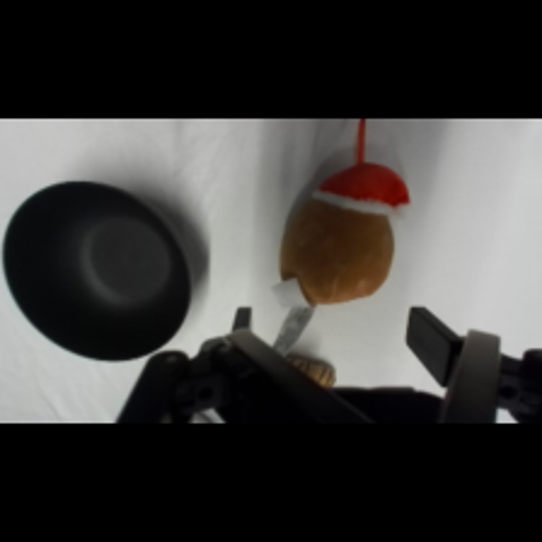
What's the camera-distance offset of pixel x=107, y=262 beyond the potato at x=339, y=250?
9 centimeters
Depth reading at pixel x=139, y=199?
25 centimeters
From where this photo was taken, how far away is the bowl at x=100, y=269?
33 centimeters
